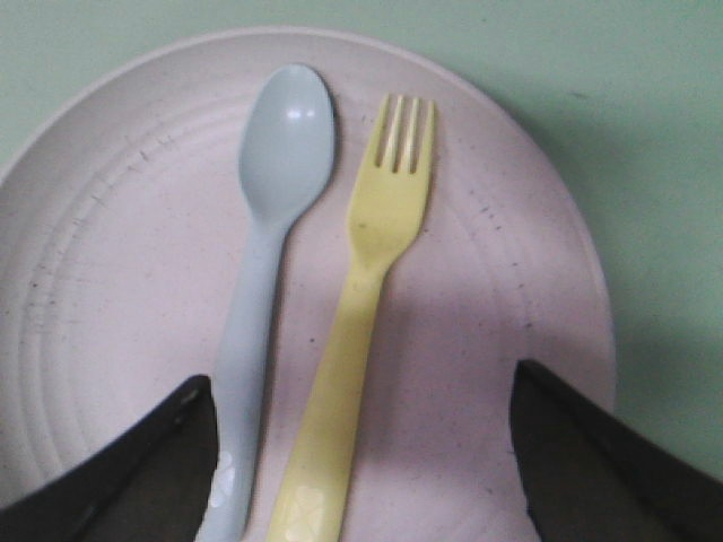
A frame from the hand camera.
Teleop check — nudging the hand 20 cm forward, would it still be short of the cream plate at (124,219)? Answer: No.
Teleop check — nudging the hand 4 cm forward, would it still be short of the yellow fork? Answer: Yes.
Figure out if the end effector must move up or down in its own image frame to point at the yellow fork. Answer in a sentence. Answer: To point straight at the yellow fork, the robot's hand shifts in its camera picture up.
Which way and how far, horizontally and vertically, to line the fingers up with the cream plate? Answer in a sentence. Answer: Getting the TCP in line with the cream plate takes 8.6 cm left and 1.5 cm up.
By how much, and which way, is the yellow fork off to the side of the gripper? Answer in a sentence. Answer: Compared with the fingertips, the yellow fork sits off to the side by 0.6 cm right.
